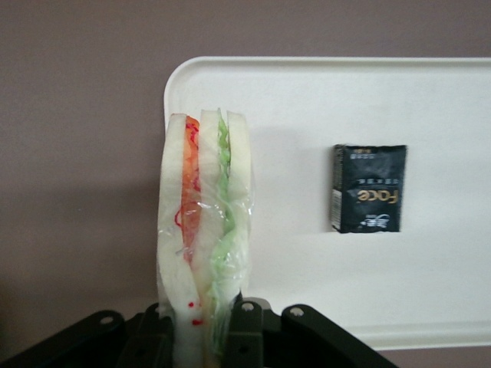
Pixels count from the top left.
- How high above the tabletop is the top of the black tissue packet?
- 0.030 m.
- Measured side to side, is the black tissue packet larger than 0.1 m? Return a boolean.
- False
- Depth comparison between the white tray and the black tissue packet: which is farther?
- The white tray.
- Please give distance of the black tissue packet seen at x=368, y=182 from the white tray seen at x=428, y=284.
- 0.133 m.
